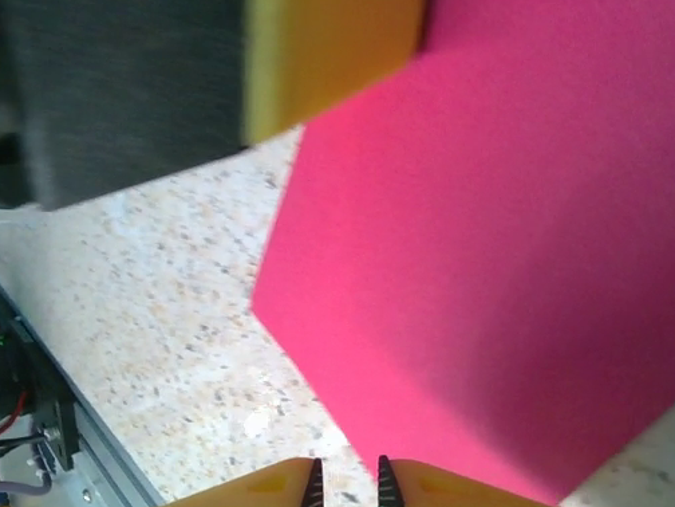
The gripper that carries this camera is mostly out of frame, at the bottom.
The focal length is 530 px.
Q1. how much to nudge the hand left or right for the paper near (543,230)
I need it in cm.
A1. Right by 3.2 centimeters.

Q2. Give the along-axis distance from the fingertip plane to the paper. I need it in cm.
A2. Roughly 1.6 centimeters.

